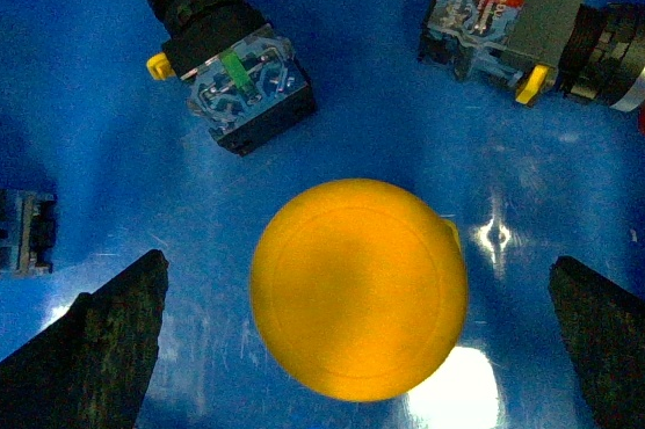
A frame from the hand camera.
Question: Horizontally speaking, is the yellow button at (x=357, y=304) between the red button at (x=520, y=7) and the left edge of the image?
Answer: yes

Question: Is the green-capped switch at (x=205, y=31) neither left of the centre nor in the exact middle of the photo?
Answer: no

Question: If the wrist rolled 180 degrees so the camera is upside down, would the red button at (x=520, y=7) show up to the left or right of the green-capped switch at (x=205, y=31)?
Answer: left

Question: If the two were slid sideways, each keeping its distance from the camera, until they overlapped in the picture, which of the red button at (x=520, y=7) or the yellow button at (x=357, y=304) would be on top?
Answer: the yellow button

Question: After mirroring the image left-to-right, which would appear higher, the yellow button at (x=357, y=304) or the green-capped switch at (x=205, y=31)?
Answer: the green-capped switch

